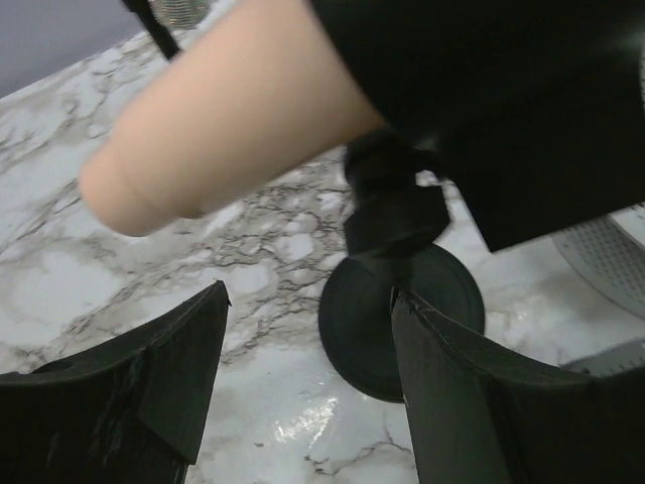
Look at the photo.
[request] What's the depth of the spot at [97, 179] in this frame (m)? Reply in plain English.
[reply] The camera sees the spot at [97, 179] at a depth of 0.086 meters.
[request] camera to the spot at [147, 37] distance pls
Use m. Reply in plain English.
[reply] The camera sees the spot at [147, 37] at a depth of 0.450 meters.
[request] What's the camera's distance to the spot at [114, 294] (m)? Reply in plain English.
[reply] The estimated depth of the spot at [114, 294] from the camera is 0.322 meters.
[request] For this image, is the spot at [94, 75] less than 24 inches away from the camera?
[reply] yes
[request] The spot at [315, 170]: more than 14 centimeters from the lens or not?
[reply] yes
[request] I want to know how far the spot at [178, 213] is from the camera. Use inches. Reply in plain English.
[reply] The camera sees the spot at [178, 213] at a depth of 3.4 inches.
